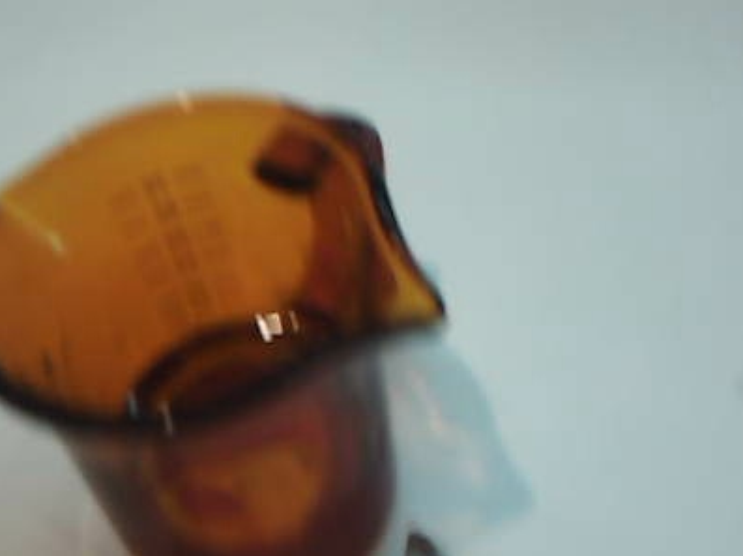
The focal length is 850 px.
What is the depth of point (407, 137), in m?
0.22
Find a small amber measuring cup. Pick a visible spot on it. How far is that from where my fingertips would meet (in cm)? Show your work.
Where the fingertips would meet: pixel (193, 549), depth ≈ 9.6 cm
Small amber measuring cup: pixel (180, 287), depth ≈ 15.4 cm
Forward = object depth - fingertip depth = 15.4 - 9.6 = 5.8 cm
Right of the fingertips ≈ -0.8 cm
Down from the fingertips ≈ -2.5 cm
Total distance = sqrt(forward^2 + right^2 + down^2) = sqrt(5.8^2 + (-0.8)^2 + (-2.5)^2) = 6.4 cm
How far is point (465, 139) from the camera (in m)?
0.21
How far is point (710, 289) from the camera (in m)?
0.17
